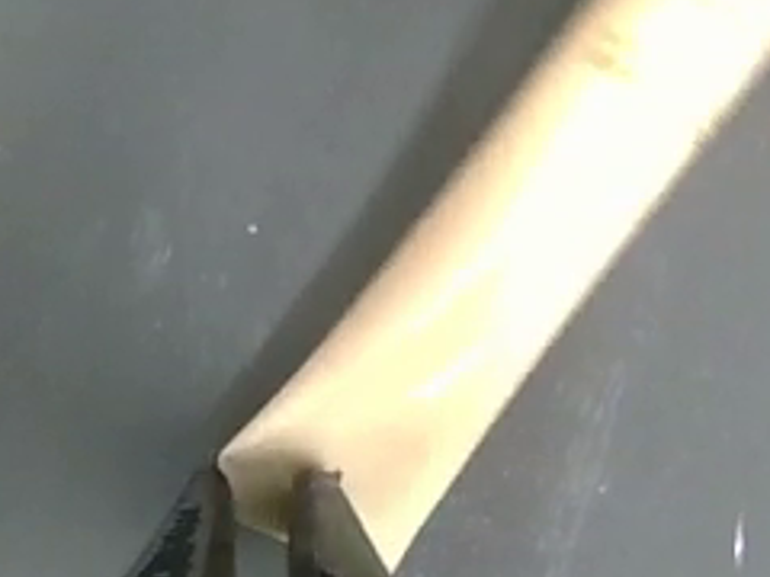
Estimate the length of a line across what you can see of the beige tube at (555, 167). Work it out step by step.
Actual size ≈ 2.2 cm
Edge pixels: (494, 122), (638, 229)
Size in pixels = √((638 - 494)² + (229 - 122)²) = 179 px
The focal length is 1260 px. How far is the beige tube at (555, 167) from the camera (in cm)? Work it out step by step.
Distance from the camera = focal length · actual size / size in pixels = 1260 · 2.2 / 179 = 15.5 cm
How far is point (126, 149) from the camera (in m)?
0.147
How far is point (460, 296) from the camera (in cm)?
14.7
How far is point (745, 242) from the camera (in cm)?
16.2
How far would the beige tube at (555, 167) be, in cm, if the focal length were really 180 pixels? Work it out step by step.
Distance from the camera = focal length · actual size / size in pixels = 180 · 2.2 / 179 = 2.2 cm
